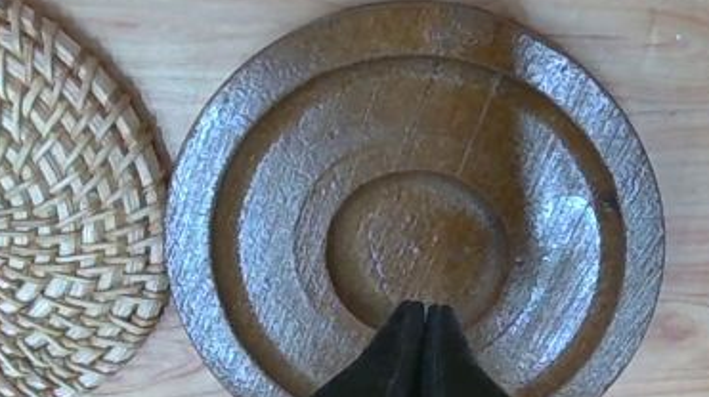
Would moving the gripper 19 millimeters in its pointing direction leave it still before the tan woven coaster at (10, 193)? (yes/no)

Yes

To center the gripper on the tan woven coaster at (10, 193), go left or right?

From the hand's current position, the tan woven coaster at (10, 193) is to the left.

